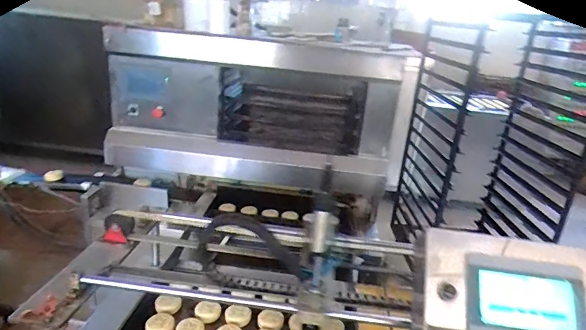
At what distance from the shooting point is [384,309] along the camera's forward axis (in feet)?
3.203

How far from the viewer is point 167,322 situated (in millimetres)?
1091

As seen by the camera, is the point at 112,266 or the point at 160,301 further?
the point at 160,301

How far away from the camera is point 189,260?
1497mm

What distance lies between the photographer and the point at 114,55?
5.066 feet

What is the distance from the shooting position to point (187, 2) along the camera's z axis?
185.0cm

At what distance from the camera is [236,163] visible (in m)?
2.357

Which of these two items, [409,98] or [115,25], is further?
[409,98]

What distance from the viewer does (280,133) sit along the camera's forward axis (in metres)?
2.109

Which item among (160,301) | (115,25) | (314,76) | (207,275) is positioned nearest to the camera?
(207,275)

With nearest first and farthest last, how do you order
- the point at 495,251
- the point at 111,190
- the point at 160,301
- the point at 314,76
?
the point at 495,251 < the point at 160,301 < the point at 111,190 < the point at 314,76

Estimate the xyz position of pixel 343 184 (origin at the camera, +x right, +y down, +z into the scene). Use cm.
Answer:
(23.2, 8.9, 188.1)

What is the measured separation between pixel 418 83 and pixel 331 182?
1.111m

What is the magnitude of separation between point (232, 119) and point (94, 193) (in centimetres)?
68.9

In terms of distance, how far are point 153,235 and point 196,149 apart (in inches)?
28.16

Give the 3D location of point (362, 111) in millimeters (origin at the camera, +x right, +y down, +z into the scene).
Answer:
(309, -238, 1837)

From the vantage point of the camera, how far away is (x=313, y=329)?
95.7 cm

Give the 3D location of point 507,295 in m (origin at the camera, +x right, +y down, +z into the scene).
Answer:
(0.379, 0.231, 0.727)

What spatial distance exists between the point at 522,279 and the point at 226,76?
4.964 feet

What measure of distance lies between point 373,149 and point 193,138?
823 mm

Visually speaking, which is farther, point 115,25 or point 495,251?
point 115,25

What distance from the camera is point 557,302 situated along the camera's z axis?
71.4 cm

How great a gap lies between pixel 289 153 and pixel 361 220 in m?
0.520
